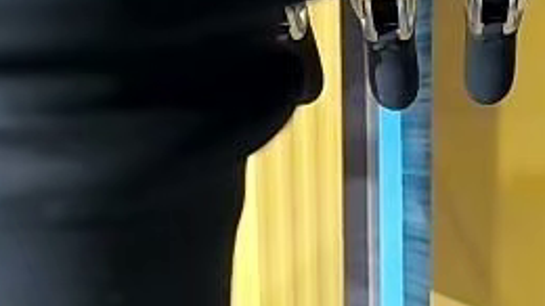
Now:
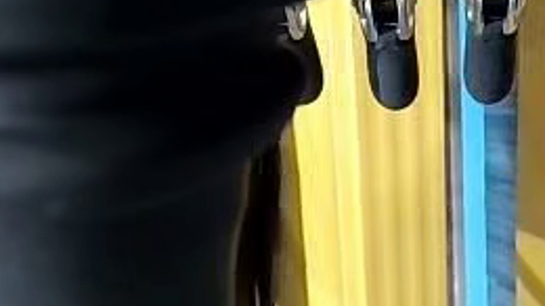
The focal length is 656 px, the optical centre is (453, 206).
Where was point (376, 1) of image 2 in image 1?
on the gripper
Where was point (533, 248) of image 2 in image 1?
out of view
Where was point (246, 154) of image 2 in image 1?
on the gripper
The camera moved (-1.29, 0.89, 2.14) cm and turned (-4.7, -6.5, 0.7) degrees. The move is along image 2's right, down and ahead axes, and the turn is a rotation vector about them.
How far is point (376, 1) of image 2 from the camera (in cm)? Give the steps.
Match in image 1: it moves with the camera, so can't triangulate
Depth by eye ≈ 14.7 cm
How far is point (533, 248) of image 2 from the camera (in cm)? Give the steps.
Match in image 1: out of view, so can't triangulate
Depth by eye ≈ 73.6 cm
